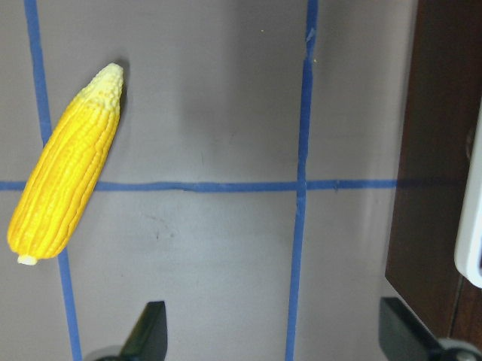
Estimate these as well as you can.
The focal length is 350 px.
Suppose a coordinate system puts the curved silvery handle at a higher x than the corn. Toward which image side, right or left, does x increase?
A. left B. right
B.
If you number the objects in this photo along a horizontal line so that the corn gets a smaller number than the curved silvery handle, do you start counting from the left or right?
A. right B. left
B.
